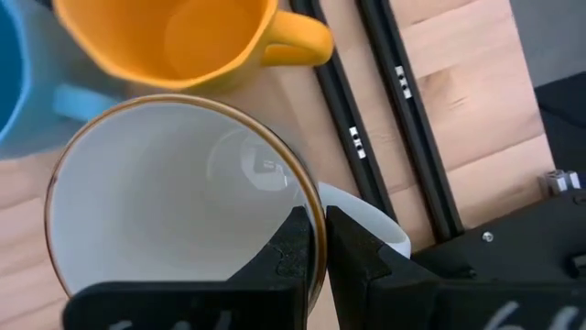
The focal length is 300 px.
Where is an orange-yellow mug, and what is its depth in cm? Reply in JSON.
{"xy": [174, 37], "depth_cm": 19.8}
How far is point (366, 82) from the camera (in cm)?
26.3
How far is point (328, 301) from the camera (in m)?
0.24
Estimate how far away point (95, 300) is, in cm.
3.5
